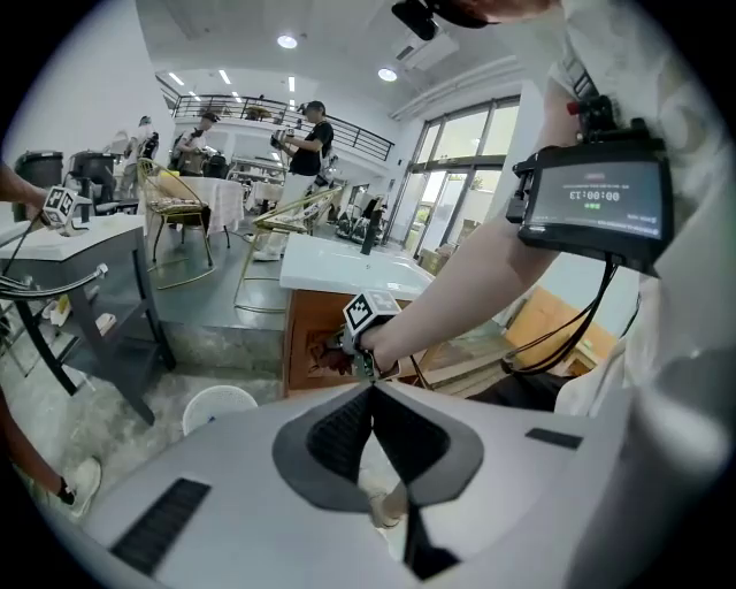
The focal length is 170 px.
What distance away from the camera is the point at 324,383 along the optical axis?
1.707ft

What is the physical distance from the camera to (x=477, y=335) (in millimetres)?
1717

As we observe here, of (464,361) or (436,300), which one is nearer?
(436,300)

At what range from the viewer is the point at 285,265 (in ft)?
1.154

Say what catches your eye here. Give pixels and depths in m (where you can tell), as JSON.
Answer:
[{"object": "white bucket", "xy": [216, 406]}, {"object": "brown cabinet", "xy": [301, 328], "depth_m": 0.382}, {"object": "white basin", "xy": [346, 270]}, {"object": "dark reddish cloth", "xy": [328, 358], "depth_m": 0.383}]

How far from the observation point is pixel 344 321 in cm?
42.0

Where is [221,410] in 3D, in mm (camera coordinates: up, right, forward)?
(-450, -575, 487)

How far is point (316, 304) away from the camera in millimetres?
364

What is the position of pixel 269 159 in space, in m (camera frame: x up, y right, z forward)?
(4.110, -2.941, 4.009)

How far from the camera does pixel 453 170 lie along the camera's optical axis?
128.54 inches

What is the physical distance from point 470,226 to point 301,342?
273.4cm

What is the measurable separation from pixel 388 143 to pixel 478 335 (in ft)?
20.489

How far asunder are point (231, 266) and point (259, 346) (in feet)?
2.691

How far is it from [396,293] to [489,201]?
3.570 metres

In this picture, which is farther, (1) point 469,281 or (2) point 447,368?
(2) point 447,368

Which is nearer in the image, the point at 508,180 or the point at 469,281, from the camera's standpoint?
the point at 469,281

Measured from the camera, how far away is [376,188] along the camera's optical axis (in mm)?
5372

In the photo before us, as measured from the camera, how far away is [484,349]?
149.3 centimetres
